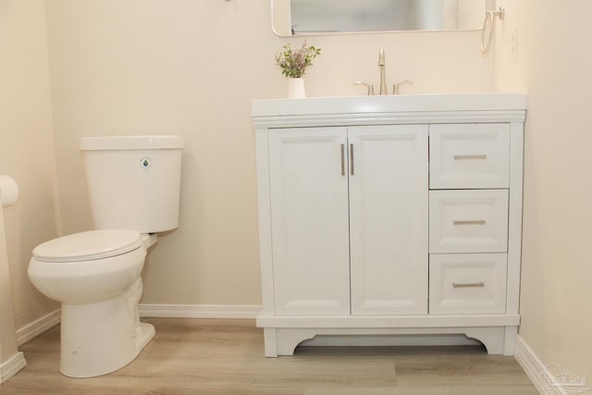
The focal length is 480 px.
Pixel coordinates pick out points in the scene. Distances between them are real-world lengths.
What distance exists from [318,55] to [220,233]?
0.90 meters

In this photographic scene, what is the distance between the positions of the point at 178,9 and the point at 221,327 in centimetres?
141

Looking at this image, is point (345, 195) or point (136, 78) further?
point (136, 78)

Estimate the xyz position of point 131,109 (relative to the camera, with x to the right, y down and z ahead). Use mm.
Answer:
(-747, -400, 2168)

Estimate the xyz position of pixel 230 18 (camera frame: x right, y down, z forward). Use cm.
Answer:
(-28, -78, 207)

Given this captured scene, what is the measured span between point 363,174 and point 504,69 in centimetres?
76

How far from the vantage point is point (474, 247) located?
164 centimetres

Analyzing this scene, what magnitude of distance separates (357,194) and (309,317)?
472mm

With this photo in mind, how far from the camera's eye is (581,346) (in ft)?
4.06

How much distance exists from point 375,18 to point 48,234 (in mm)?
1743

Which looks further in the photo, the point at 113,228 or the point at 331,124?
the point at 113,228

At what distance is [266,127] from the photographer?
1.64 m

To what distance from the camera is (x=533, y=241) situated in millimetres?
1542

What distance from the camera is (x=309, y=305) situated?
5.59 ft

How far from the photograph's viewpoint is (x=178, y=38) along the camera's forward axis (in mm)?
2109

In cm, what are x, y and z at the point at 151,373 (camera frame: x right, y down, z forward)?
(-50, 61, 166)

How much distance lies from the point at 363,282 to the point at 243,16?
48.8 inches

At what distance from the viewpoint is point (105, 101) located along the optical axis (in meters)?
2.18

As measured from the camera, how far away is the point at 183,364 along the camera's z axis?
172 cm

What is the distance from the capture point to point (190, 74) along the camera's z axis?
212 cm

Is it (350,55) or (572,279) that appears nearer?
(572,279)

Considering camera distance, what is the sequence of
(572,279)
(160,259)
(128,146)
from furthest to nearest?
(160,259) → (128,146) → (572,279)

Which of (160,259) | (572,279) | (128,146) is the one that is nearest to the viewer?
(572,279)
